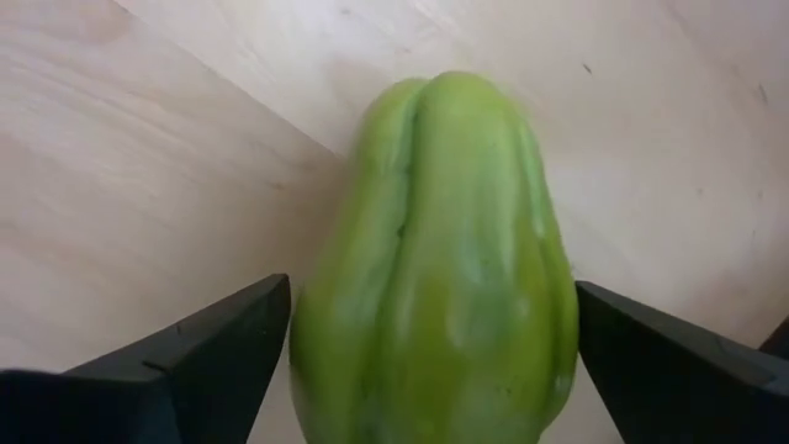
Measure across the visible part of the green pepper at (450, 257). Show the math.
Real size ≈ 5.9 cm
Edges: (319, 257), (566, 257)
Size in the image = 566 − 319 = 247 px
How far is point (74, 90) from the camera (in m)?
0.111
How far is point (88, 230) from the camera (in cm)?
12.1
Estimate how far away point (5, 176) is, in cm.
11.5
